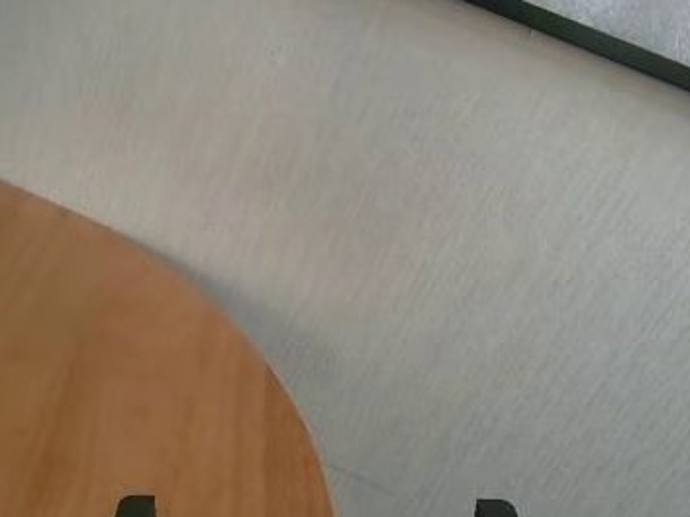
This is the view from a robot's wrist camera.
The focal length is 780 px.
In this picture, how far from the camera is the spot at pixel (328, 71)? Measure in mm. Looks like 517 mm.
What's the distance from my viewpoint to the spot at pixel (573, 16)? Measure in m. Depth: 0.462 m.
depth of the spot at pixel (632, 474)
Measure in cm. I'd estimate 57.3 cm.
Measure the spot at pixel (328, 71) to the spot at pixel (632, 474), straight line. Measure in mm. Around 360 mm, point to point.
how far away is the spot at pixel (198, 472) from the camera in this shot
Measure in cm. About 37.2 cm from the camera.
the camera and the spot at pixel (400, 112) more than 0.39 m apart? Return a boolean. True
